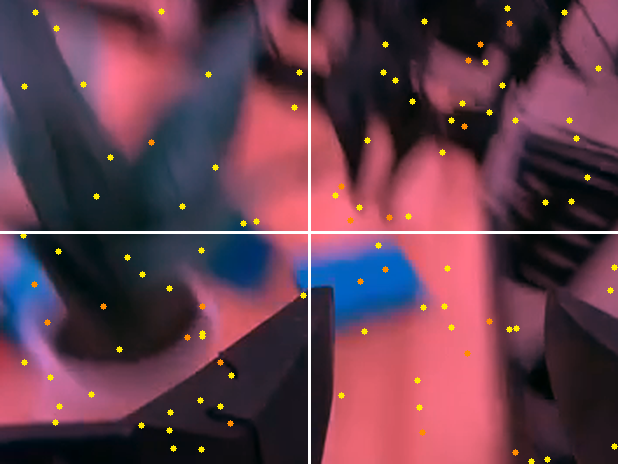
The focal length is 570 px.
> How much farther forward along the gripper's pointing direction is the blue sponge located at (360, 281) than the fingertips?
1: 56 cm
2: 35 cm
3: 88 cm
2
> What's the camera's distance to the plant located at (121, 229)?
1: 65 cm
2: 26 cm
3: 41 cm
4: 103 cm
2
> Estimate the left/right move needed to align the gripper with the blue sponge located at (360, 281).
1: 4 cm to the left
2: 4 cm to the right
1
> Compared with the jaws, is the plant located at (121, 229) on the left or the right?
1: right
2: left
2
